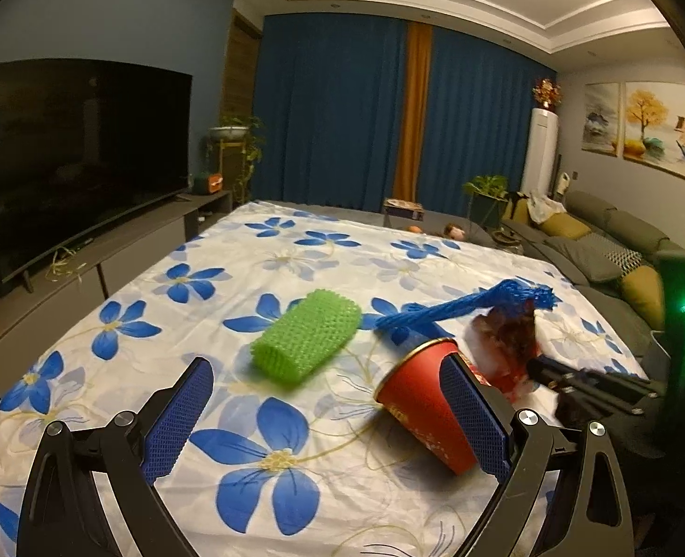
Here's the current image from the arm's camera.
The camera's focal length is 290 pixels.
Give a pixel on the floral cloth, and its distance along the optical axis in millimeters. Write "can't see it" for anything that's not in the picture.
(x=283, y=499), 129 mm
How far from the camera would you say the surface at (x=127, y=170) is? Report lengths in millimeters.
approx. 1102 mm
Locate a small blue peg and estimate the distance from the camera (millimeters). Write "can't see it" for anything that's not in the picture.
can't see it
